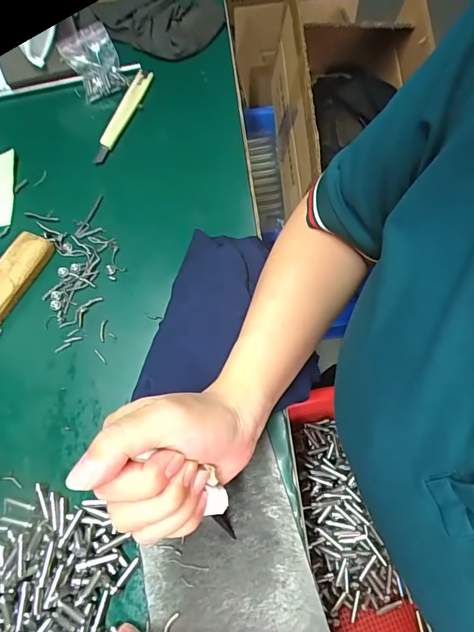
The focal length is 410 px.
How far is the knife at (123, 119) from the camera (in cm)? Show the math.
Opposite edges: (148, 72), (95, 165)
Physical size parallel to the image plane ~ 12.5 cm
Size in pixels = sqrt((148 - 95)**2 + (165 - 72)**2) = 107 px
Depth = focal length * physical size / size in pixels = 410 * 12.5 / 107 = 47.9 cm
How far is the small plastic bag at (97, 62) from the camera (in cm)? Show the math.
Opposite edges: (78, 31), (110, 95)
Physical size parallel to the image plane ~ 8.7 cm
Size in pixels = sqrt((110 - 78)**2 + (95 - 31)**2) = 72 px
Depth = focal length * physical size / size in pixels = 410 * 8.7 / 72 = 49.5 cm
